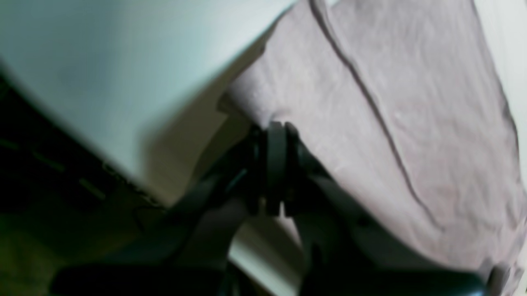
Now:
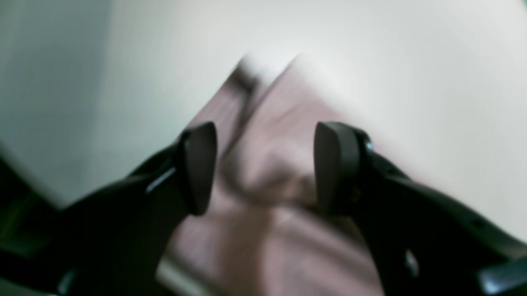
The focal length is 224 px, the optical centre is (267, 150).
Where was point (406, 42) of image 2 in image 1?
[456, 39]
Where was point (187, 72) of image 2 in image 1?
[234, 13]
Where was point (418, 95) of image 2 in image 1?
[444, 100]
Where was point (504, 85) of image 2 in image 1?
[516, 107]
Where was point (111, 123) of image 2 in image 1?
[141, 56]
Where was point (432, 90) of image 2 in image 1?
[458, 97]
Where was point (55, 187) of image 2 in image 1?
[74, 119]
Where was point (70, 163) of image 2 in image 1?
[92, 94]
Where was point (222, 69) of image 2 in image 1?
[272, 19]
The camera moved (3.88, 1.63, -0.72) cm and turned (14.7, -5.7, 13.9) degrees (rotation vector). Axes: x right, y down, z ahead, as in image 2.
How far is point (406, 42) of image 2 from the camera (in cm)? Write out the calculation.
Same point in image 1: (456, 39)
Lens distortion: small
Corrected for the turn = (456, 39) rotated by (-14.7, 5.7, -13.9) degrees = (447, 56)
Disparity in x = 447 - 406 = 41 px
Pixels from centre = 447 - 267 = 180 px
Depth = (focal length × move right - pixels from centre × move ahead) / disparity = (224 × 3.88 - 180 × (-0.72)) / 41 = (869.12 - (-129.6)) / 41 = 998.72 / 41 = 24.4 cm
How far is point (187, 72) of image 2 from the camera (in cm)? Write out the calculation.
Same point in image 1: (234, 13)
Lens distortion: small
Corrected for the turn = (234, 13) rotated by (-14.7, 5.7, -13.9) degrees = (237, 91)
Disparity in x = 237 - 187 = 50 px
Pixels from centre = 237 - 267 = -30 px
Depth = (focal length × move right - pixels from centre × move ahead) / disparity = (224 × 3.88 - (-30) × (-0.72)) / 50 = (869.12 - 21.6) / 50 = 847.52 / 50 = 17.0 cm
